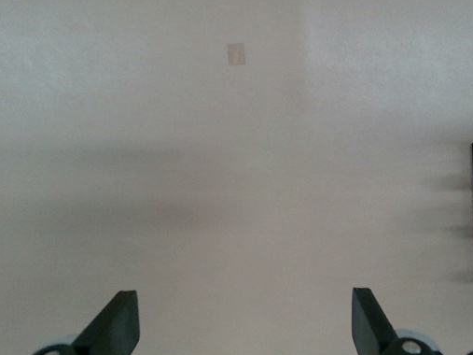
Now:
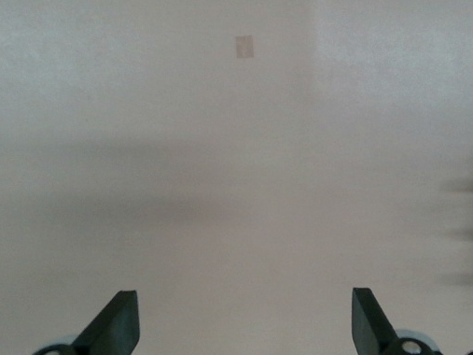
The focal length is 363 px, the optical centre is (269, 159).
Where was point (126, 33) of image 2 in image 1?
[119, 40]
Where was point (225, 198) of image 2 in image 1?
[217, 204]
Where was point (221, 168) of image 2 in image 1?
[213, 174]
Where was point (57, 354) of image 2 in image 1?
on the gripper
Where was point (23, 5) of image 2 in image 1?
[17, 13]
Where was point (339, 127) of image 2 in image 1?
[330, 133]
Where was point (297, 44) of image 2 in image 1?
[288, 51]
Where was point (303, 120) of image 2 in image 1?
[295, 127]
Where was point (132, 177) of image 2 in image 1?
[124, 184]
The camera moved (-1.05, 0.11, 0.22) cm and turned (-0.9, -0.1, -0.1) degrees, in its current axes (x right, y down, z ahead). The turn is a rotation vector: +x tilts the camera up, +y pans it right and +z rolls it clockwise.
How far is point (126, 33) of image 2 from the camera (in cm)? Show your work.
Same point in image 1: (119, 40)
Lens distortion: small
Corrected for the turn = (119, 40) rotated by (0.9, 0.1, 0.1) degrees = (119, 33)
Parallax in x = 119 − 126 = -7 px, too small to triangulate
Estimated depth ≈ 50.2 cm
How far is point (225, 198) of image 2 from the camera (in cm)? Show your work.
Same point in image 1: (217, 204)
Lens distortion: small
Corrected for the turn = (217, 204) rotated by (0.9, 0.1, 0.1) degrees = (218, 198)
Parallax in x = 218 − 225 = -7 px, too small to triangulate
Estimated depth ≈ 54.2 cm
